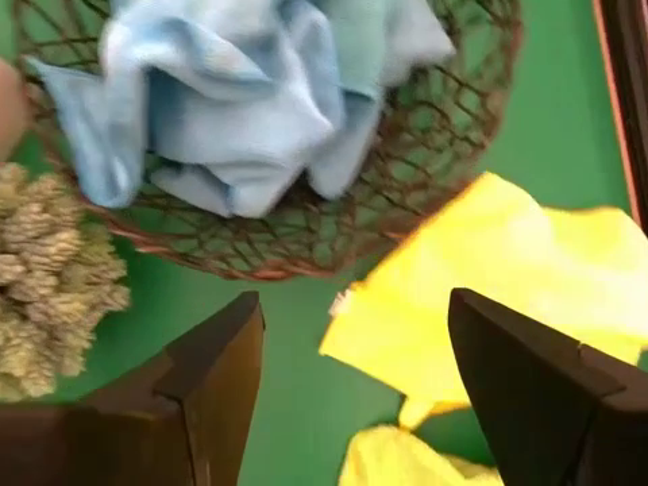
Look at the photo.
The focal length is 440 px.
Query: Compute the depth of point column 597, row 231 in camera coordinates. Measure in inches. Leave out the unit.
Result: 12.8
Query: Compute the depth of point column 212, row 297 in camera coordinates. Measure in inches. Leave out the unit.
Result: 14.4
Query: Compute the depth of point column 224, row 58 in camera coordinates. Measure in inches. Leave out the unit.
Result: 8.5
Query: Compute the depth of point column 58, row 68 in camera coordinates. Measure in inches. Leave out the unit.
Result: 10.8
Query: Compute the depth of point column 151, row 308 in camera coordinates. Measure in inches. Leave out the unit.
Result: 14.4
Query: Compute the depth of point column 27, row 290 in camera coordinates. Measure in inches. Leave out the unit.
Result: 10.0
